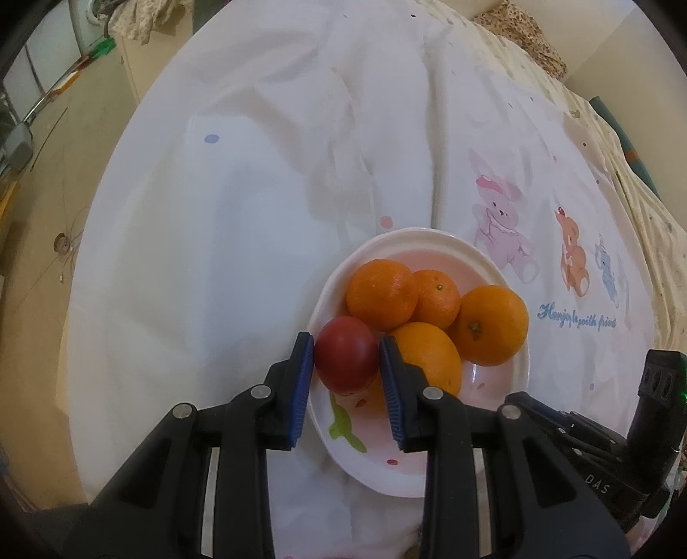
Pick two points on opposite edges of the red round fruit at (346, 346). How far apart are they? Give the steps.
Actual size ~ 4.1 cm
Endpoints: (345, 394), (347, 315)
Size in the image = sqrt((347 - 345)**2 + (394 - 315)**2) = 79 px
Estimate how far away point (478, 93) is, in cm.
32.1
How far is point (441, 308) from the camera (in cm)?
16.7
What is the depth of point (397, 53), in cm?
27.6
